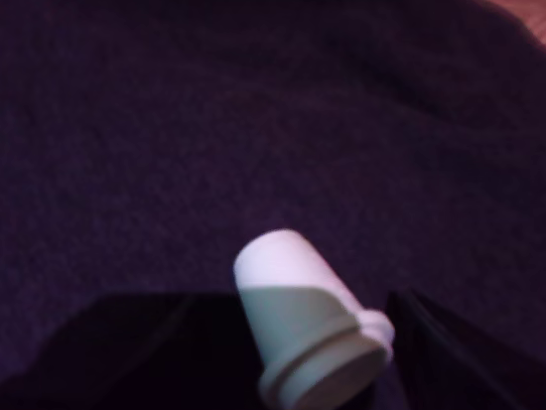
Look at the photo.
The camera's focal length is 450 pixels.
The actual distance between the point at [372, 280] and the point at [484, 7] is close to 6.6 in.
In this image, the depth of the point at [235, 126] is roughly 6.7 in.
The real-world distance between the point at [65, 247] and the point at [145, 182] is approximately 1.3 in.
Comparing the point at [484, 7] with the point at [372, 280], the nearer to the camera is the point at [372, 280].
